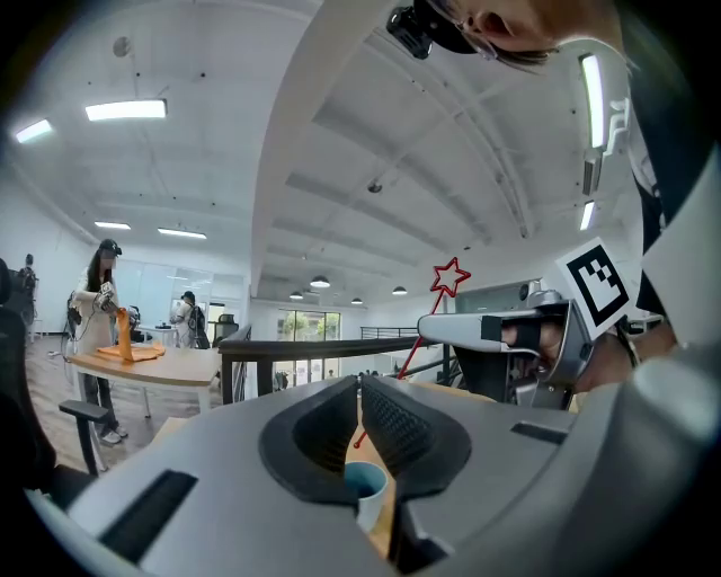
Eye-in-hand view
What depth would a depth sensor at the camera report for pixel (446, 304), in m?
Approx. 6.52m

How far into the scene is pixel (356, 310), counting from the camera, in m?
Approx. 8.64m

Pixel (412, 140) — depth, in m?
Approx. 2.06m

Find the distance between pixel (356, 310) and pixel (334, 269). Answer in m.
Approx. 2.56m

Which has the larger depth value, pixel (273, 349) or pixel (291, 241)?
Pixel (291, 241)

